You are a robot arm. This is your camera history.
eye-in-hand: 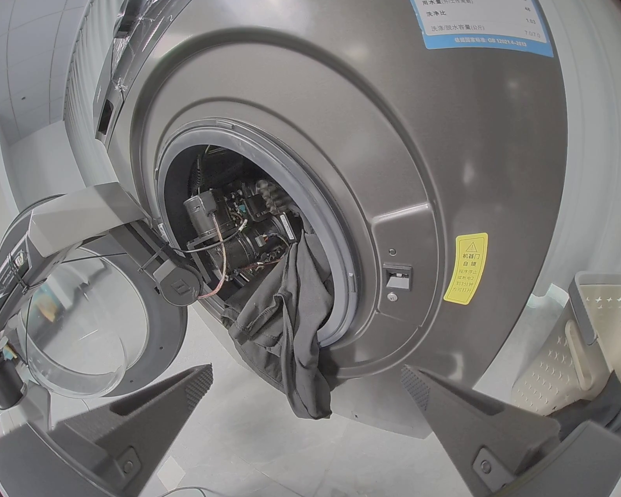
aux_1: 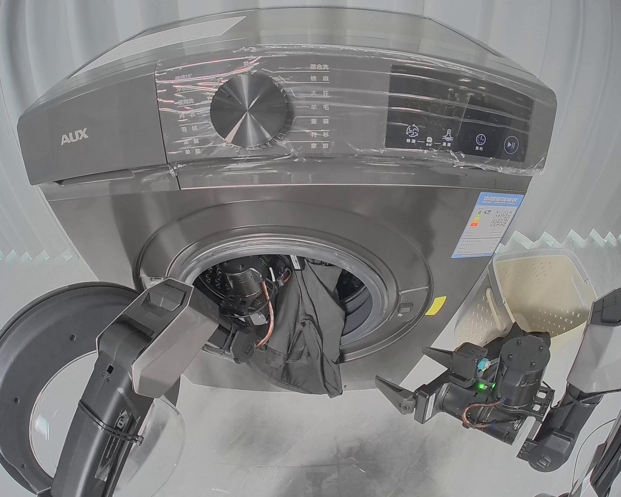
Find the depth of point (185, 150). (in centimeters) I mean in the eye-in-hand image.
18.0 centimeters.

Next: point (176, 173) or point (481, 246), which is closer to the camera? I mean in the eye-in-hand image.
Point (481, 246).

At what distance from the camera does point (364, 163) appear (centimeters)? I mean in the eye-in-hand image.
11.7 centimeters.

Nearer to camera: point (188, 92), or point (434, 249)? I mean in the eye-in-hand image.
Point (434, 249).

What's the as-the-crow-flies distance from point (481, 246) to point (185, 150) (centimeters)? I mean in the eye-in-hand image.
26.3 centimeters.

